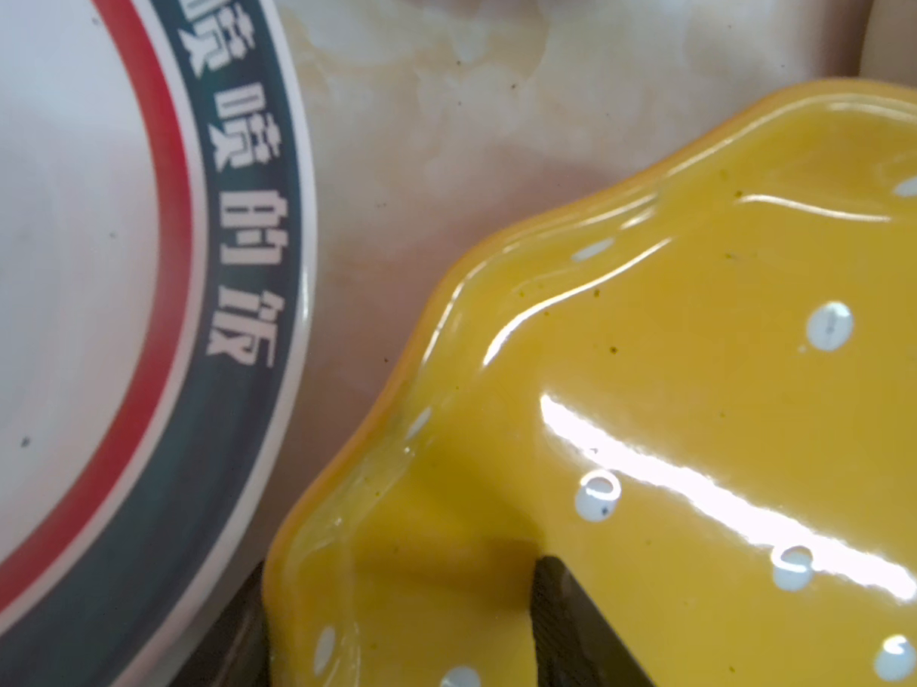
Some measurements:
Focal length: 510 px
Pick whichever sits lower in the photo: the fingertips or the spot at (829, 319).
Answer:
the fingertips
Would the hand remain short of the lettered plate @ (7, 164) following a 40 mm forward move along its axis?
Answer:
no
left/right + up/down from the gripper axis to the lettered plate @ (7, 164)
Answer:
left by 65 mm, up by 69 mm
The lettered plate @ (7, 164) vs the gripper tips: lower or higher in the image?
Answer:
higher
